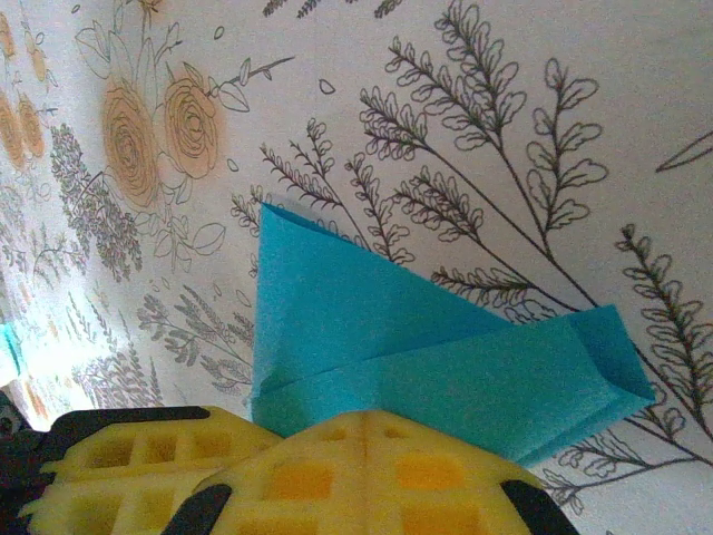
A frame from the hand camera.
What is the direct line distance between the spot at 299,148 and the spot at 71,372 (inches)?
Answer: 11.4
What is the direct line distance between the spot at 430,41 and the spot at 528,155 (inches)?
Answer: 0.9
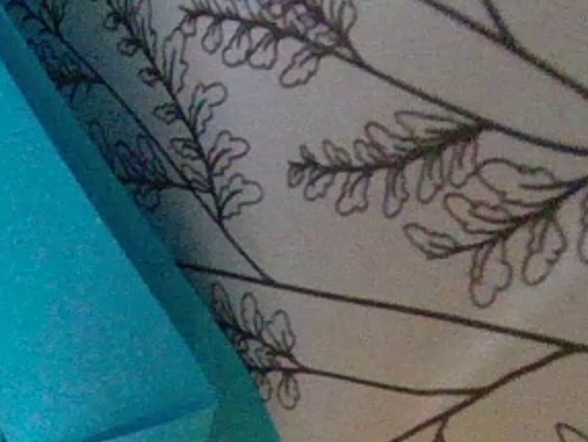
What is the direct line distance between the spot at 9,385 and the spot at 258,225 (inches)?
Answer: 1.5
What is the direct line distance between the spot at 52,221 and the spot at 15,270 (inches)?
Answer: 0.3
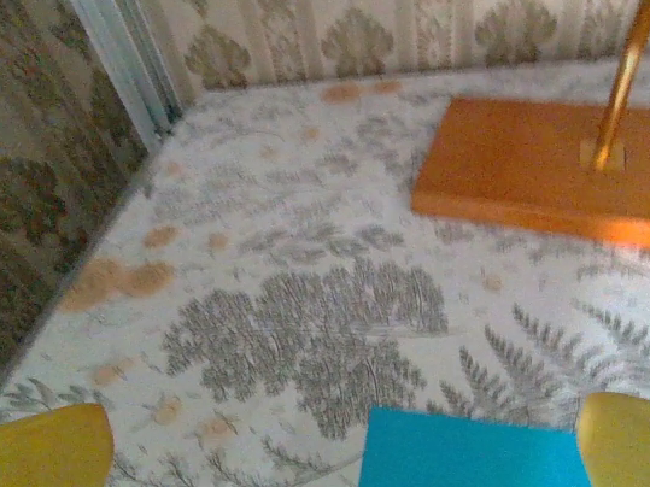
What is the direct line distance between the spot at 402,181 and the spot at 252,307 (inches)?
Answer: 5.4
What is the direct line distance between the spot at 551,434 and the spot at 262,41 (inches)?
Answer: 16.1
